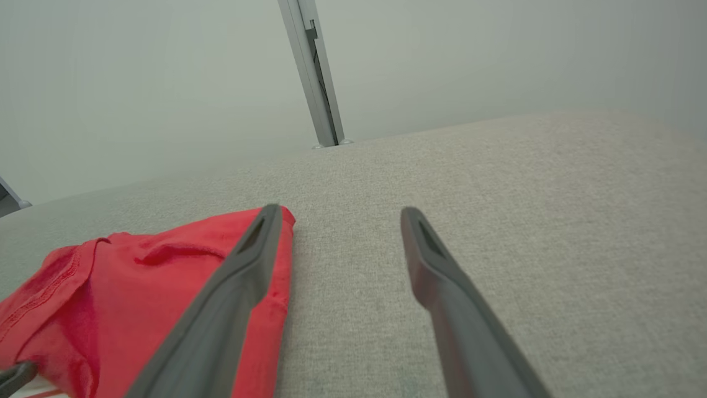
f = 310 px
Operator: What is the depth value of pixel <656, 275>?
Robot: 0.174 metres.
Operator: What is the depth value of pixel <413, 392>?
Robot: 0.149 metres.
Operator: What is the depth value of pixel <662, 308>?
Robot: 0.158 metres.
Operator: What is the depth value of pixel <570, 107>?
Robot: 0.640 metres.
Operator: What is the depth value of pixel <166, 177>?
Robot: 0.442 metres.
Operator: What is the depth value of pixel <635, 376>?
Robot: 0.136 metres.
